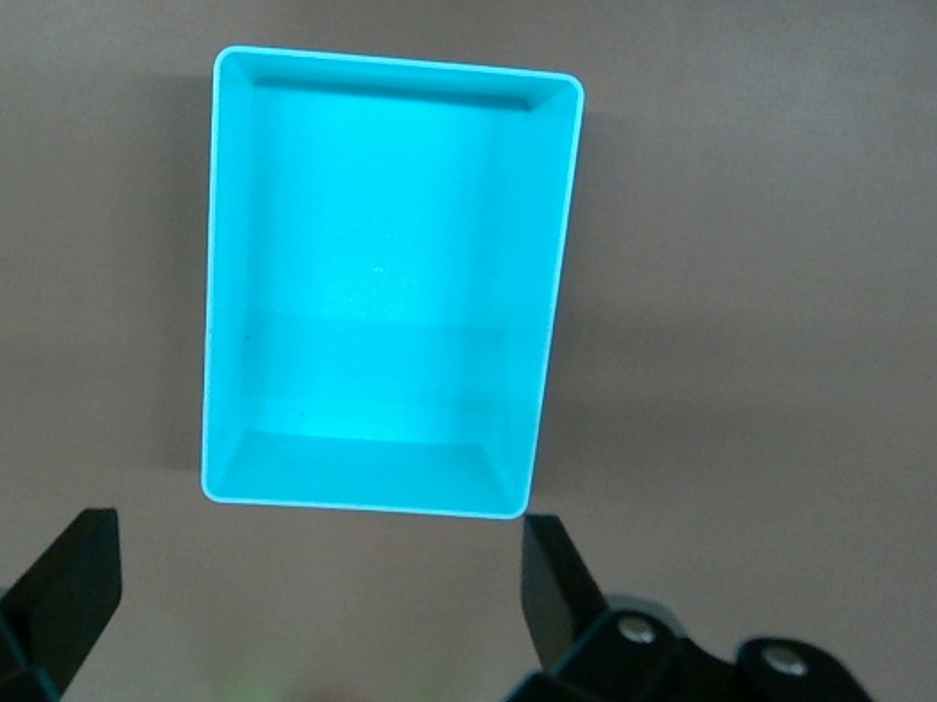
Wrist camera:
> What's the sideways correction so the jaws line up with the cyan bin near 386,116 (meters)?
right: 0.026
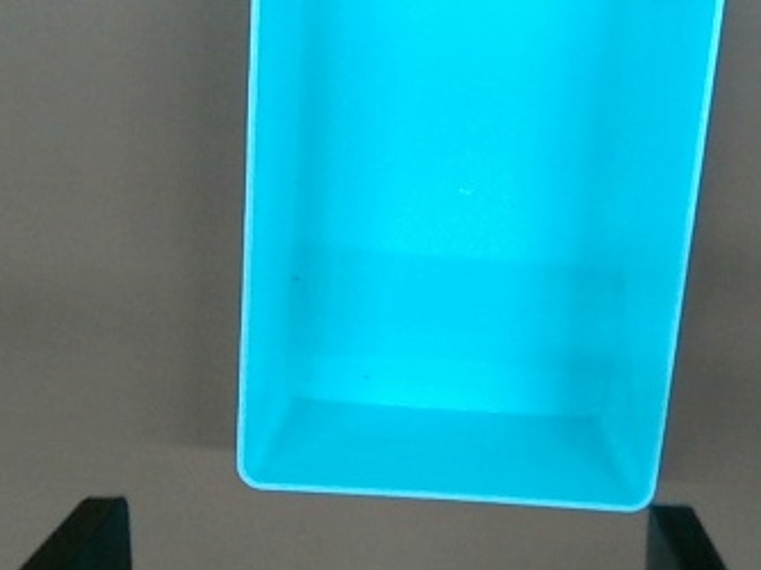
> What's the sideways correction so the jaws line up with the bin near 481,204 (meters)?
right: 0.032
